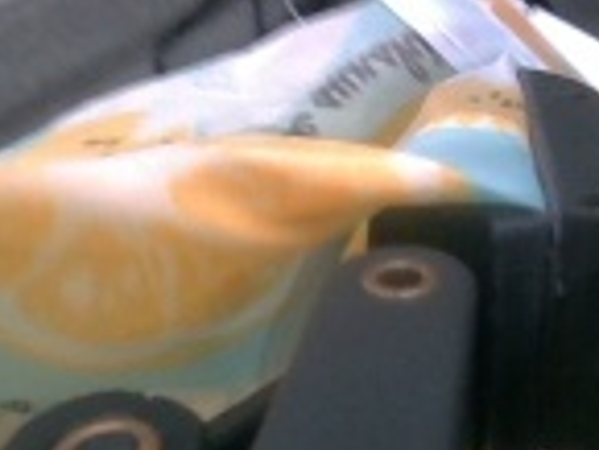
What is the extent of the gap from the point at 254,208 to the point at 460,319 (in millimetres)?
38

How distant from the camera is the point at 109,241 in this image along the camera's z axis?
0.11 m

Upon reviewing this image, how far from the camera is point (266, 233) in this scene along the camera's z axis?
10.6 centimetres

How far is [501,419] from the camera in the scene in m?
0.09

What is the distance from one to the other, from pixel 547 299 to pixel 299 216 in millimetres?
31

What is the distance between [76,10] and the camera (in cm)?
173.7

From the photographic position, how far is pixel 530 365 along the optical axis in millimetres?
89

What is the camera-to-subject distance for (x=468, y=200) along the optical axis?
3.78 inches

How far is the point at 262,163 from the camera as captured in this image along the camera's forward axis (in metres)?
0.11

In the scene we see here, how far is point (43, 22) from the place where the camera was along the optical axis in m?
1.71

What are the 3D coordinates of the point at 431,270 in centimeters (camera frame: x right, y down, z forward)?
(1.2, 0.4, 8.1)

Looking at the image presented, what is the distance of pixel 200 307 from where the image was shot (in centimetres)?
10.9

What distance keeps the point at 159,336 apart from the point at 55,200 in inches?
0.77

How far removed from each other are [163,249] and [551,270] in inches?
1.78

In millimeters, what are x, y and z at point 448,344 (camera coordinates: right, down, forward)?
(12, 10, 72)

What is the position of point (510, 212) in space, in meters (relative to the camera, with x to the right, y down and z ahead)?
(0.022, -0.001, 0.090)
